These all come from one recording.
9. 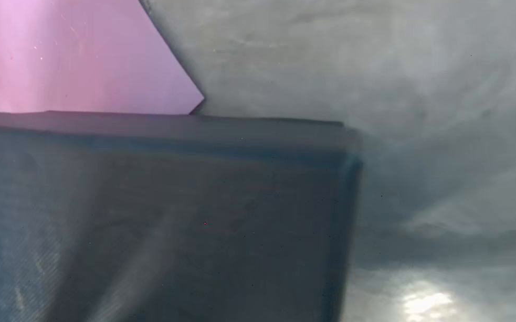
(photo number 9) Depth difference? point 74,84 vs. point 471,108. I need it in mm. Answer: 67mm.
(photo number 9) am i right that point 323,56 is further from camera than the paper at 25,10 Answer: No.
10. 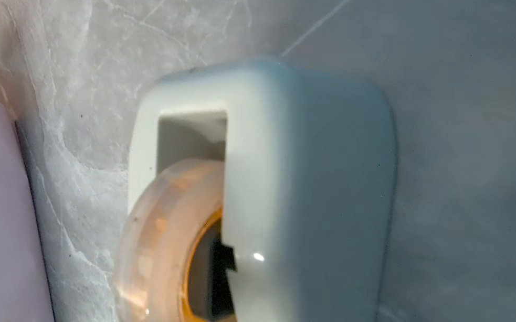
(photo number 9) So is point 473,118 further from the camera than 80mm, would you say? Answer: Yes.
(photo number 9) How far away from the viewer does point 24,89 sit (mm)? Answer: 200mm.
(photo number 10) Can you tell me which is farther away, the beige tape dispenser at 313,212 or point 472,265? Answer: Point 472,265.
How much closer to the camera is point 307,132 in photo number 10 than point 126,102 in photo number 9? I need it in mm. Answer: 89mm.
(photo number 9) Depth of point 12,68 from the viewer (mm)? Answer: 201mm.
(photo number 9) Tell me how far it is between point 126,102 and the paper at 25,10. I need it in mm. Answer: 90mm.
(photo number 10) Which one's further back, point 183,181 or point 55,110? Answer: Point 55,110.
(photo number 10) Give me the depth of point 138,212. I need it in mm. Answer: 75mm.
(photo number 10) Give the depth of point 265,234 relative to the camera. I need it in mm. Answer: 72mm.
